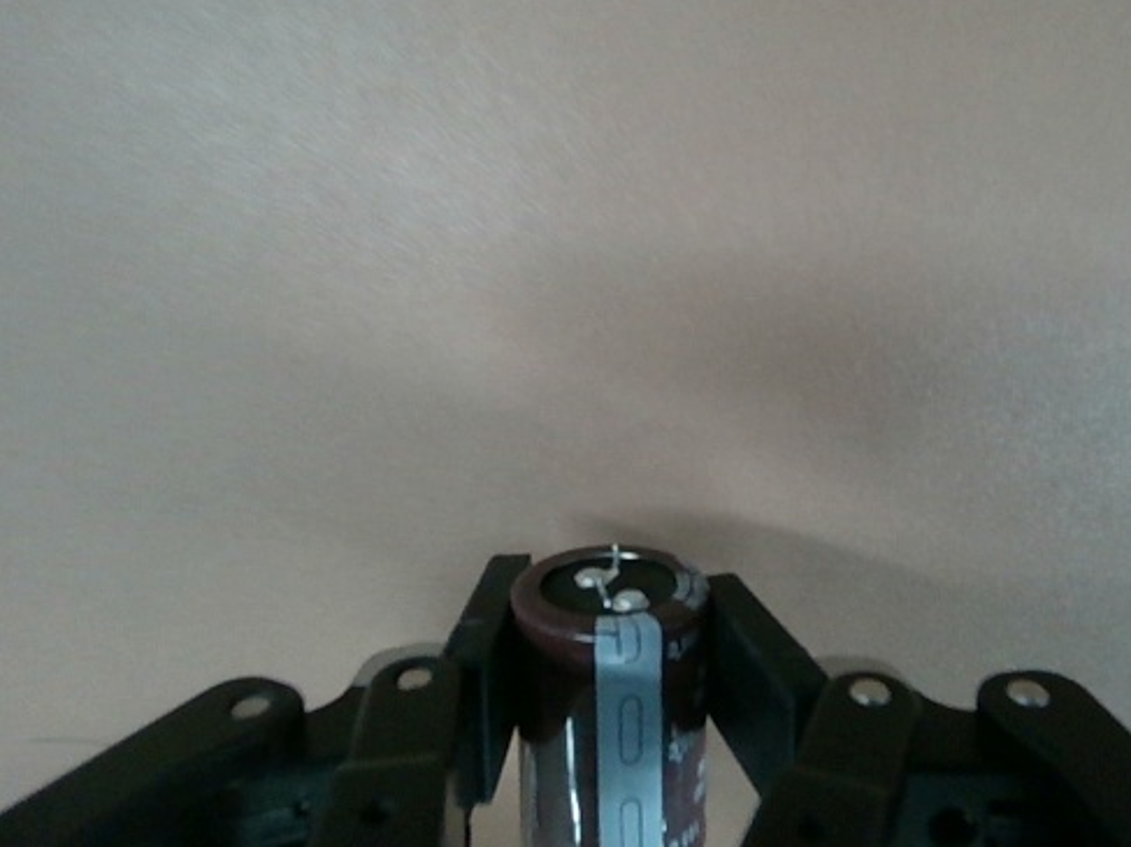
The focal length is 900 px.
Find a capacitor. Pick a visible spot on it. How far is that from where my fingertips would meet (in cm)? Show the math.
Where the fingertips would meet: at (619, 640), depth ≈ 16.4 cm
Capacitor: at (609, 616), depth ≈ 13.1 cm
Ahead = object depth - fingertip depth = 13.1 - 16.4 = -3.3 cm
Right of the fingertips ≈ 0.1 cm
Down from the fingertips ≈ -1.6 cm
Straight-line distance = sqrt(ahead^2 + right^2 + down^2) = sqrt((-3.3)^2 + 0.1^2 + (-1.6)^2) = 3.7 cm
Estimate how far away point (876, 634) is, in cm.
19.5
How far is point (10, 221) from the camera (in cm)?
19.1
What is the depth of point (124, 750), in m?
0.101
